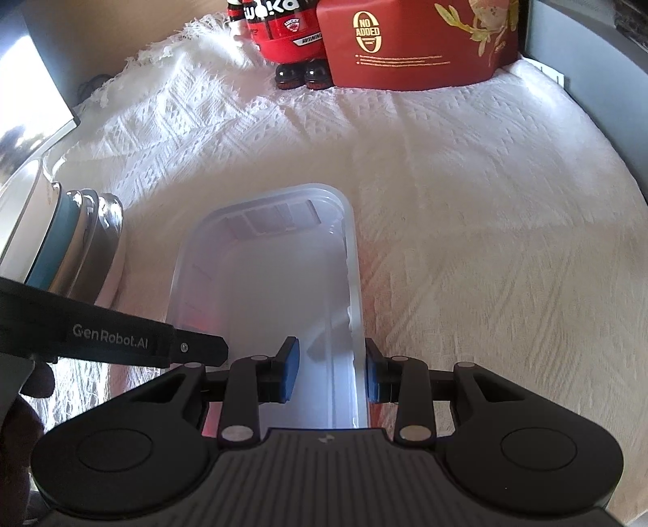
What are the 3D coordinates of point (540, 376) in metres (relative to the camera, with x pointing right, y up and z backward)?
(0.124, -0.062, -0.136)

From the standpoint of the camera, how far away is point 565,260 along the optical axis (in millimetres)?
160

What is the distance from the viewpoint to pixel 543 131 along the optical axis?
213 millimetres

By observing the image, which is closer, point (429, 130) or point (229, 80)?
point (429, 130)

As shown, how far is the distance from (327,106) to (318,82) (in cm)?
5.0

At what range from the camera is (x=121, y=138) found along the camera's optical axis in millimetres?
332

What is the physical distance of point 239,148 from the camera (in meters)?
0.283

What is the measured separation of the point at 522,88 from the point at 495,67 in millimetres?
43

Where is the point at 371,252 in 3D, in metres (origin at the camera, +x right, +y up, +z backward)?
(0.029, 0.012, -0.194)

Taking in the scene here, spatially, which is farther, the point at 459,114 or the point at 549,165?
the point at 459,114

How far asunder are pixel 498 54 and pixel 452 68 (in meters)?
0.078

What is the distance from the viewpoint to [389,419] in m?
0.133

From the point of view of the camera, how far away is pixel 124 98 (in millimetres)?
333

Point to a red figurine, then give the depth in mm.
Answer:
(283, 36), 238 mm

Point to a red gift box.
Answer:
(417, 44)

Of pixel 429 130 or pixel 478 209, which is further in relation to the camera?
pixel 429 130

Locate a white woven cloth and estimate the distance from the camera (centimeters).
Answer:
(465,202), 19.9 centimeters

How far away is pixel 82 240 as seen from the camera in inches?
6.97

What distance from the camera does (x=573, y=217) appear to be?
6.72 inches

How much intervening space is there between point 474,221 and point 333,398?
0.483 ft
